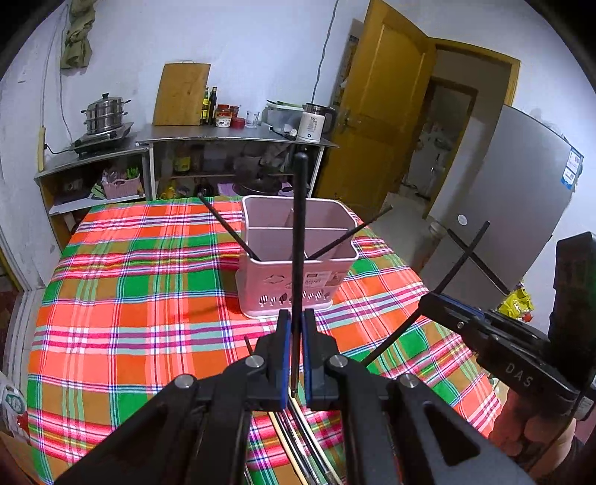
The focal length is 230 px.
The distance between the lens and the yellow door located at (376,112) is 136cm.
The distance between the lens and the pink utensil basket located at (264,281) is 27cm.
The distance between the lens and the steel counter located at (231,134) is 109cm.
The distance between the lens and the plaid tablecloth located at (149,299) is 28cm.
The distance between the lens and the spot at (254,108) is 135cm.
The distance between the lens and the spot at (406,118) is 149cm.
